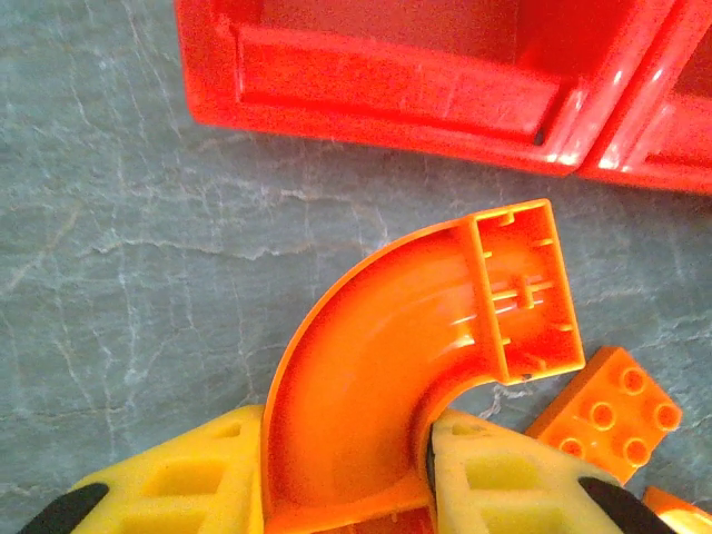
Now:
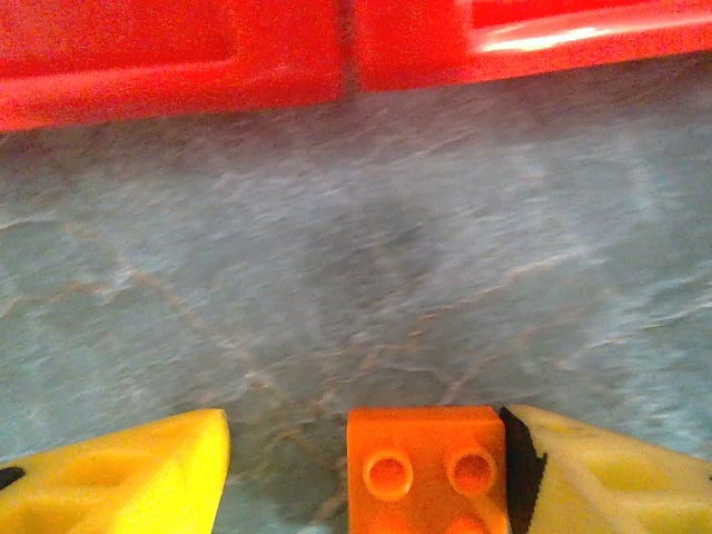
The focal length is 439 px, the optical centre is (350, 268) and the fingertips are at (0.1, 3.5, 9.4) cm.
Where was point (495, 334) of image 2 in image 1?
[593, 327]
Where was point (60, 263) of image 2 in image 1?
[346, 227]
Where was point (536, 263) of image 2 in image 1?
[620, 291]
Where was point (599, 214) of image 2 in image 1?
[655, 272]
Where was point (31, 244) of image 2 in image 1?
[330, 212]
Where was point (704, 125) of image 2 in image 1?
[710, 236]
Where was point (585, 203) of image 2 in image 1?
[648, 264]
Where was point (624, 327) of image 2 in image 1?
[662, 338]
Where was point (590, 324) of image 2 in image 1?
[645, 332]
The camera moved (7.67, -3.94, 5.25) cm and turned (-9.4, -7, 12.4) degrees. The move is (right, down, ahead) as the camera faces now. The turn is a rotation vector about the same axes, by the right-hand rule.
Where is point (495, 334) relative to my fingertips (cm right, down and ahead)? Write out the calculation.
Match in image 1: (593, 327)
Lens distortion: small
With the camera's turn undone = (593, 327) rotated by (9.4, 7, -12.4) degrees = (668, 193)
Shift in x = 668 - 495 = 173 px
Pixels from centre = 668 - 350 = 318 px
Depth = (focal length · move right - pixels from centre · move ahead) / shift = (439 · 7.67 - 318 · 5.25) / 173 = (3367.13 - 1669.5) / 173 = 1697.63 / 173 = 9.8 cm
Right of the camera = (x - centre x) · depth / focal length = (495 - 350) · 9.8 / 439 = 3.2 cm
Down from the camera = (y - centre y) · depth / focal length = (334 - 268) · 9.8 / 439 = 1.5 cm
From the fingertips = (right, down, depth) - fingertips = (3.2, 1.5, 9.8) - (0.1, 3.5, 9.4) = (3.1, -2.0, 0.4) cm
Would closing now pinch that exact spot? maybe
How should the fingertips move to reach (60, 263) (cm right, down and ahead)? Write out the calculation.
Match in image 1: (346, 227)
Lens distortion: small
With the camera's turn undone = (346, 227) rotated by (9.4, 7, -12.4) degrees = (383, 149)
Shift in x = 383 - 60 = 323 px
Pixels from centre = 383 - 350 = 33 px
Depth = (focal length · move right - pixels from centre · move ahead) / shift = (439 · 7.67 - 33 · 5.25) / 323 = (3367.13 - 173.25) / 323 = 3193.88 / 323 = 9.9 cm
Right of the camera = (x - centre x) · depth / focal length = (60 - 350) · 9.9 / 439 = -6.5 cm
Down from the camera = (y - centre y) · depth / focal length = (263 - 268) · 9.9 / 439 = -0.1 cm
From the fingertips = (right, down, depth) - fingertips = (-6.5, -0.1, 9.9) - (0.1, 3.5, 9.4) = (-6.6, -3.6, 0.5) cm
Would closing now pinch that exact spot? no
